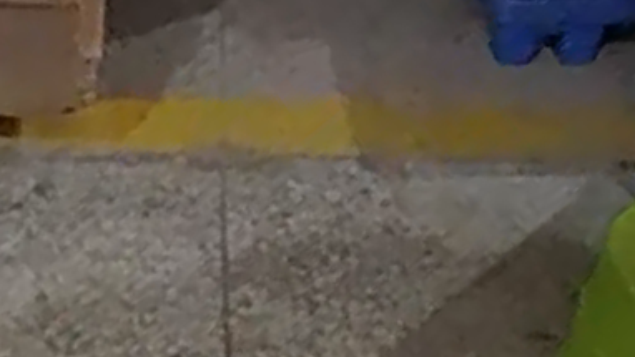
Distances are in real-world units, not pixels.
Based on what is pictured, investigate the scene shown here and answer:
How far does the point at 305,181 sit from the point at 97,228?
33.5 centimetres

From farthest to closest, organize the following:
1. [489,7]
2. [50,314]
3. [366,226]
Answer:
[489,7] > [366,226] > [50,314]

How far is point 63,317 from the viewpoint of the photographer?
1.650 meters

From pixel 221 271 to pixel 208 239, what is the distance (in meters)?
0.076

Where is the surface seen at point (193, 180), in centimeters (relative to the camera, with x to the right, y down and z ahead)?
(-19.6, 0.3, 200.9)

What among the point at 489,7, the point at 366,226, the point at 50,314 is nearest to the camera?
the point at 50,314

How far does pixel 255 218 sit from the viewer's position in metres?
1.915

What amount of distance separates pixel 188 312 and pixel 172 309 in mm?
25

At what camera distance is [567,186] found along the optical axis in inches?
77.39

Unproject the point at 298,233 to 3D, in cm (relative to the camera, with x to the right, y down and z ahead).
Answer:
(-2.8, 8.2, 187.3)

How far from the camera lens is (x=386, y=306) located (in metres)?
1.738

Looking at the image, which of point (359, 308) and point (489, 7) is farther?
point (489, 7)

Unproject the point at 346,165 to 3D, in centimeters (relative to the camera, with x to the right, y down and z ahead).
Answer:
(4.8, -2.1, 205.8)

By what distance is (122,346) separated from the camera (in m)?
1.617

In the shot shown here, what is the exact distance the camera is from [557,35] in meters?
2.357

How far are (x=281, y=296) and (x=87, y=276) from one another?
26.9 cm

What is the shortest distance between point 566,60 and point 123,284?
1030 millimetres

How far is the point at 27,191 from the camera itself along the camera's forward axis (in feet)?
6.280

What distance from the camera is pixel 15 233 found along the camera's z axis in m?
1.824

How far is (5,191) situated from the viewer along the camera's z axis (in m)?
1.907

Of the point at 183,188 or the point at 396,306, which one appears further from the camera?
the point at 183,188

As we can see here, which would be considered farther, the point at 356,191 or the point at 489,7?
the point at 489,7

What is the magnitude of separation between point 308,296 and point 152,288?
0.215 meters
